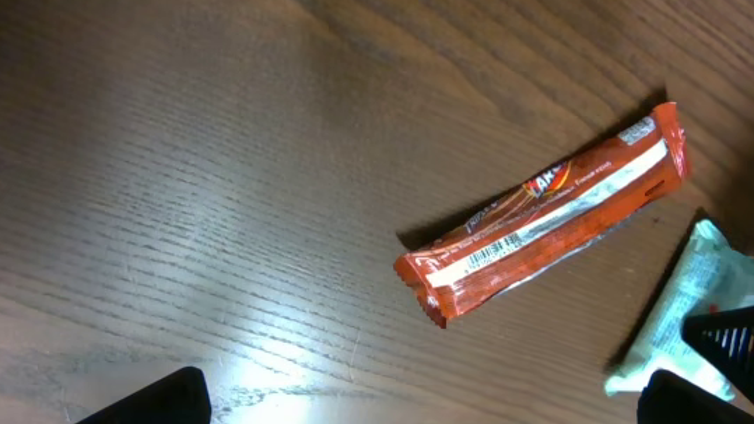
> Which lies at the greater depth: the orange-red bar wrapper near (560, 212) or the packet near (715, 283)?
The more distant is the packet.
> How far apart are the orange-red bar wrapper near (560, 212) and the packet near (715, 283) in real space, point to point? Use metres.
About 0.140 m.
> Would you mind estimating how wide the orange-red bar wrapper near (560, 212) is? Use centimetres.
Maybe 4.7 cm.
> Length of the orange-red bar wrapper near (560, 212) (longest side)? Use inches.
Around 6.8 in, longest side.
